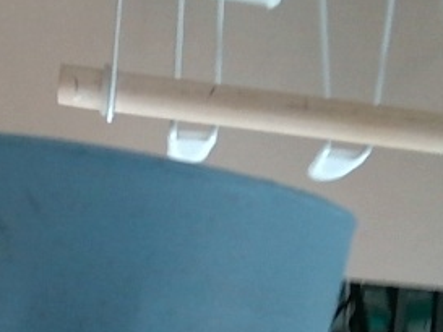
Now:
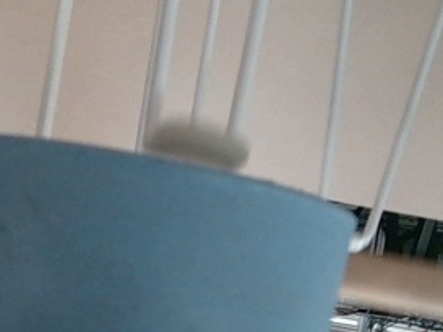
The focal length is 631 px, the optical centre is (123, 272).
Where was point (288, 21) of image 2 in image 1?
[261, 63]
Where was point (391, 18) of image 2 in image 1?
[346, 48]
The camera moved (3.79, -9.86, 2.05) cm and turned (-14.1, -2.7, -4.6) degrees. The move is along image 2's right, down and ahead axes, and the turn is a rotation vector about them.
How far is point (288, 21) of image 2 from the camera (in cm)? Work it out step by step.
In image 1: (261, 63)
Lens distortion: small
Without the rotation = (261, 63) rotated by (14.1, 2.7, 4.6) degrees = (337, -118)
Disparity in y = -118 - 21 = -139 px
Pixels from centre = -118 - 272 = -390 px
Depth = (focal length · move down - pixels from centre · move ahead) / disparity = (631 · (-9.86) - (-390) · 2.05) / (-139) = (-6221.66 - (-799.5)) / (-139) = -5422.16 / (-139) = 39.0 cm
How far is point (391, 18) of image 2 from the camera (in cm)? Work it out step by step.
In image 1: (346, 48)
Lens distortion: small
Without the rotation = (346, 48) rotated by (14.1, 2.7, 4.6) degrees = (439, -131)
Disparity in y = -131 - 18 = -149 px
Pixels from centre = -131 - 272 = -403 px
Depth = (focal length · move down - pixels from centre · move ahead) / disparity = (631 · (-9.86) - (-403) · 2.05) / (-149) = (-6221.66 - (-826.15)) / (-149) = -5395.51 / (-149) = 36.2 cm
